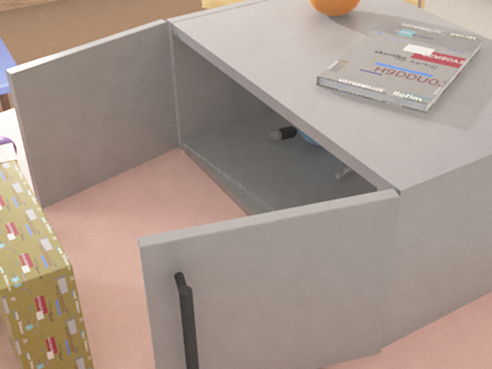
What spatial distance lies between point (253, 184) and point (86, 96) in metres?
0.247

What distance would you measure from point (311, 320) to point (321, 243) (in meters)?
0.092

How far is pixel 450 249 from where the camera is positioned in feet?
2.316

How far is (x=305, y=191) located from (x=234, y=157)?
129 millimetres

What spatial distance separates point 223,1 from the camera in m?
2.489

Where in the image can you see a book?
[401, 65]

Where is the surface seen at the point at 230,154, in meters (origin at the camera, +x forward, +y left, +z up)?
(1.017, 0.023, 0.043)

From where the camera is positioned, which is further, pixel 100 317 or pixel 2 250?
pixel 100 317

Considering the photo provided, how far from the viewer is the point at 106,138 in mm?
961

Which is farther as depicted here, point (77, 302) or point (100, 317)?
point (100, 317)

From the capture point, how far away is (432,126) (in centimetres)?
70.6

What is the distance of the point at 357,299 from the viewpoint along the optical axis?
2.190 ft

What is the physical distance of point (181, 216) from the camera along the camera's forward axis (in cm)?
92.4

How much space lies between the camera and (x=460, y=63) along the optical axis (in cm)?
79.7

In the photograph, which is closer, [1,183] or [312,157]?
[1,183]

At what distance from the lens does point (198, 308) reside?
616 millimetres

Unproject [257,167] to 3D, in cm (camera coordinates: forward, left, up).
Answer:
(98.9, -1.7, 2.4)
